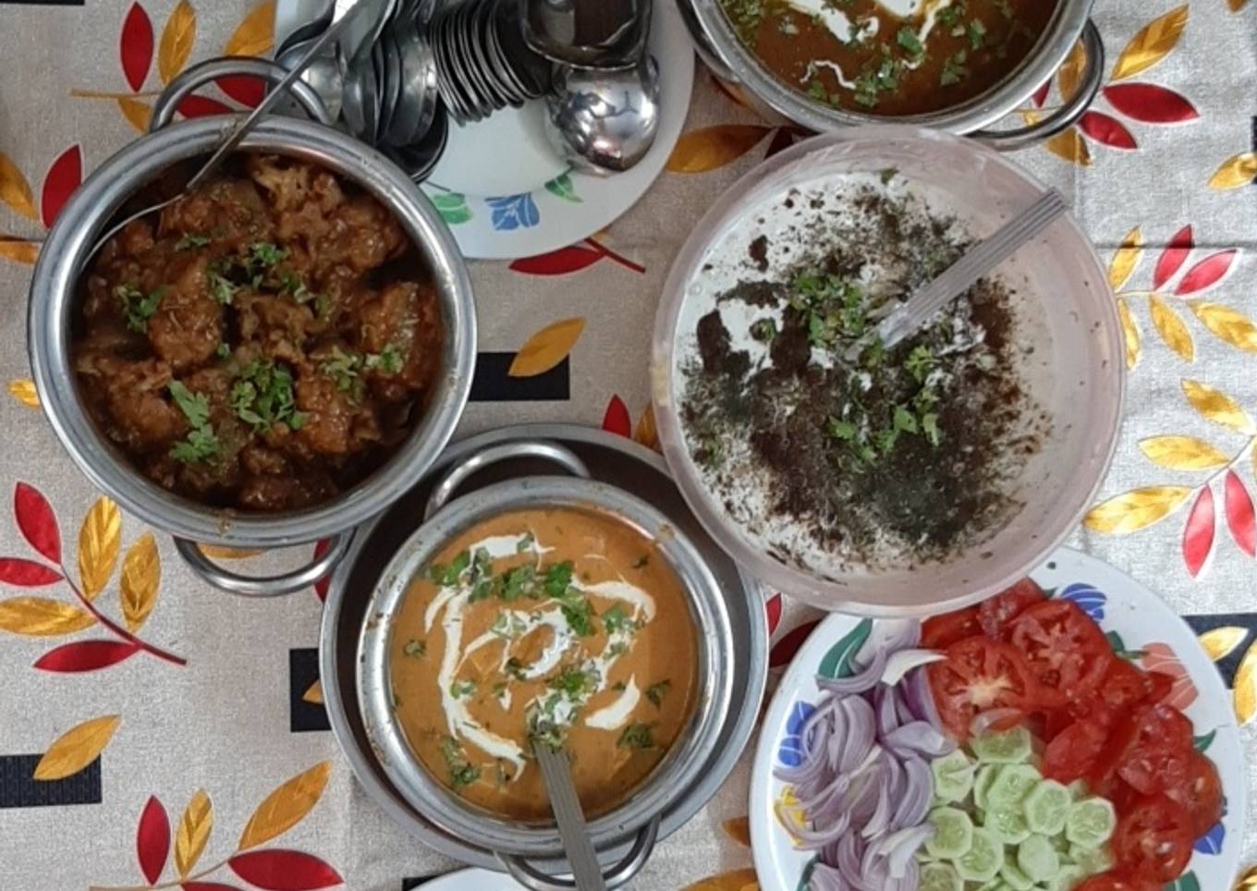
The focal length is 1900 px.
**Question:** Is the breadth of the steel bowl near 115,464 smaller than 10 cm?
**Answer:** no

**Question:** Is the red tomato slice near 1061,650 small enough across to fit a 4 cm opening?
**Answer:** no

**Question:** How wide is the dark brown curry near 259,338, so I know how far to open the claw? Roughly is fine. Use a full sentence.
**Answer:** The dark brown curry near 259,338 has a width of 17 cm.

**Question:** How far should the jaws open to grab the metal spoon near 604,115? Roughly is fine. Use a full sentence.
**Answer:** Measured across, the metal spoon near 604,115 comes to 6 cm.

